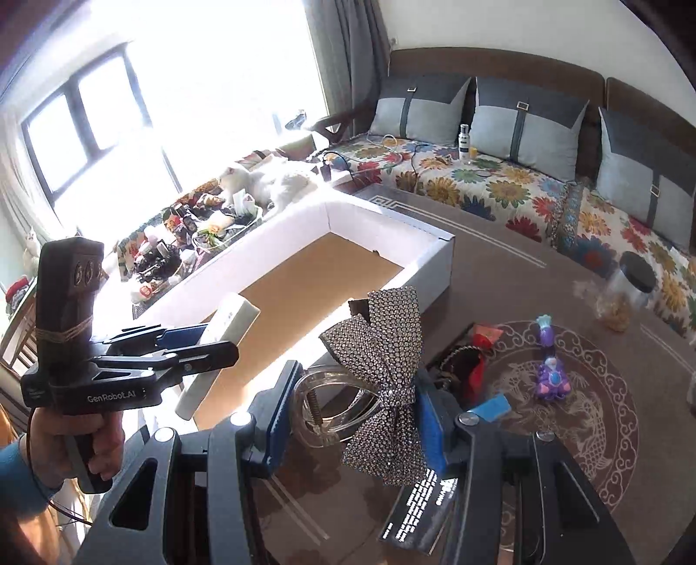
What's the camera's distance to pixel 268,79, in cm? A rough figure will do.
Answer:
Pixel 268,79 sits about 182 centimeters away.
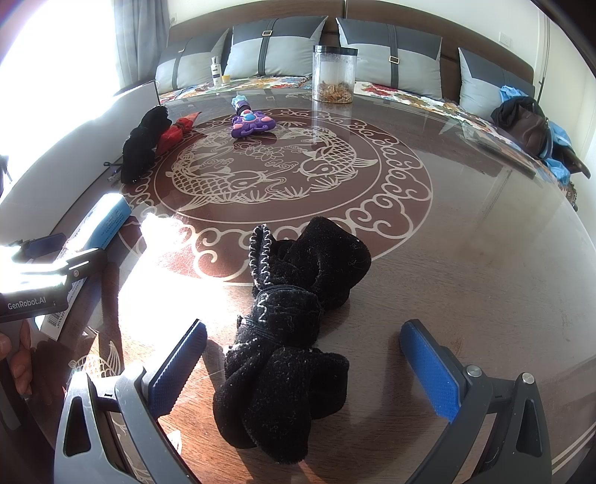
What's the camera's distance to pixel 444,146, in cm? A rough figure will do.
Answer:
Pixel 444,146 sits about 26 centimeters away.
